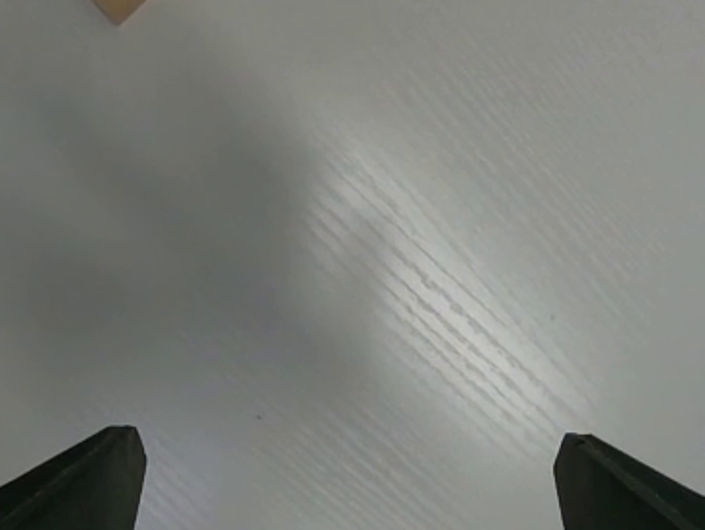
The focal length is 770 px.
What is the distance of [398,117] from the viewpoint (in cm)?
28.1

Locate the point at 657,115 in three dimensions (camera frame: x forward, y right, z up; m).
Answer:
(0.289, 0.113, 0.055)

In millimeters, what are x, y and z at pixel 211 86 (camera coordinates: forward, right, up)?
(275, -49, 62)

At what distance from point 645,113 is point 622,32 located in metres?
0.03

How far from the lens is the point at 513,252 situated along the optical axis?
288 mm

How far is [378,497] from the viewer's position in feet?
0.96

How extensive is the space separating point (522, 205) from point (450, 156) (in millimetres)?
33

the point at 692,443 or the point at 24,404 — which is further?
the point at 692,443

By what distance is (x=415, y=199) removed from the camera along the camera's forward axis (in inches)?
11.18

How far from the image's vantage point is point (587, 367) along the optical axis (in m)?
0.29

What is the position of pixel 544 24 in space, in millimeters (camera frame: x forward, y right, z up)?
(283, 69, 85)

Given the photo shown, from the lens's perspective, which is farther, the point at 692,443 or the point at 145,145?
the point at 692,443

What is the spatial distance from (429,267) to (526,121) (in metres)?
0.06

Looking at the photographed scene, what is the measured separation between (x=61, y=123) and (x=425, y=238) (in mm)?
134

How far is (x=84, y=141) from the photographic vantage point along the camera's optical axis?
273 mm

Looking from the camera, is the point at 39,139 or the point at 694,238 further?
the point at 694,238

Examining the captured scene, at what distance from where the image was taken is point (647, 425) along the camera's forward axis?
29.9 centimetres

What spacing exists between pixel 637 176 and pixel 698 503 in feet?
0.68

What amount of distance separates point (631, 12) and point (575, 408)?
148 millimetres

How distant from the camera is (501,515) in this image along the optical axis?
296mm

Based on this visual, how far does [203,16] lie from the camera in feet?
0.90
